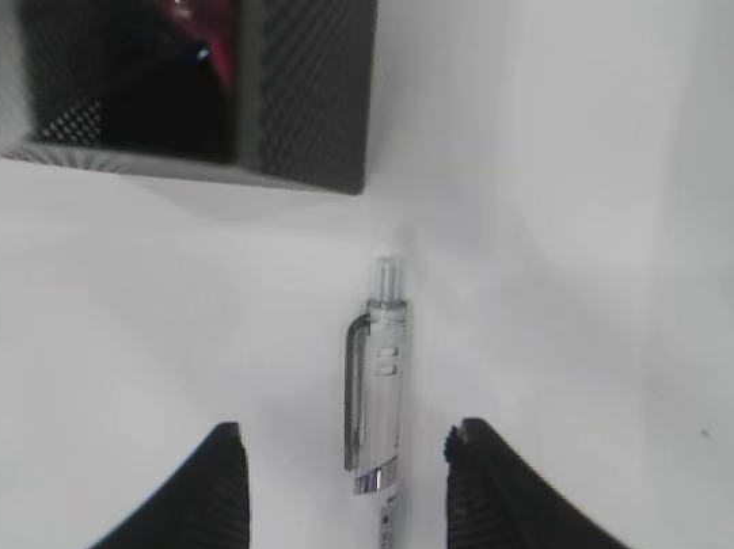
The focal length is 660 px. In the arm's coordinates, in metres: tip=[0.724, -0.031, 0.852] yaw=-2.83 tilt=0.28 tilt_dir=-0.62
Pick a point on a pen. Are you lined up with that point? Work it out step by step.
Pen: pixel (377, 346)
Going straight down, the gripper lands at: (376, 353)
Error right in the image ~ 0.001 m
Error up in the image ~ 0.002 m
Image right, in the arm's axes = (cos(yaw), sin(yaw)) = (cos(-2.83), sin(-2.83)) = (-0.952, -0.307)
Image up, in the arm's axes = (-sin(yaw), cos(yaw)) = (0.307, -0.952)
Move = error right * image right + error up * image up = 0.001 * (-0.952, -0.307) + 0.002 * (0.307, -0.952) = (0.000, -0.002) m
Target = tip + move = (0.724, -0.031) + (0.000, -0.002) = (0.724, -0.033) m
Distance to move = sqrt(0.000**2 + (-0.002)**2) = 0.002 m
Lined up (within 0.02 m)? 0.002 < 0.02, so yes
